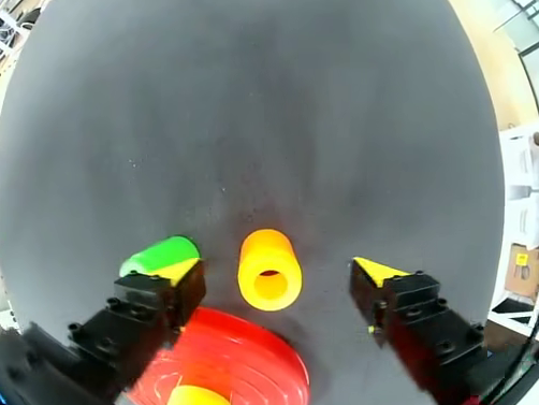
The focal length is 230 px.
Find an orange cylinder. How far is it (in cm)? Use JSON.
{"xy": [271, 280], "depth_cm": 9.5}
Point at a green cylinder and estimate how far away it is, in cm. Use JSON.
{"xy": [177, 248], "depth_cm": 11.7}
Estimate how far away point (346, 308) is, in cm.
14.0
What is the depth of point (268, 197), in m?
0.141
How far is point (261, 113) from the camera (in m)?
0.144
